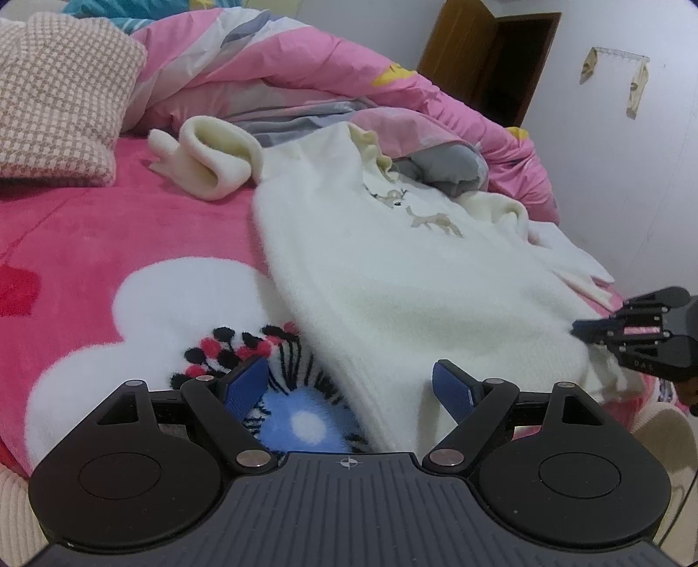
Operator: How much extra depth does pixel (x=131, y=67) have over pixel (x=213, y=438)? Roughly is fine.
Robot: approximately 233 millimeters
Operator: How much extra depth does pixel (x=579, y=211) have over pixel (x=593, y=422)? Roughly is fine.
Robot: approximately 1380 millimeters
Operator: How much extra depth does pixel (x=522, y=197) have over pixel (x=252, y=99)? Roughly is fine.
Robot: approximately 387 millimeters
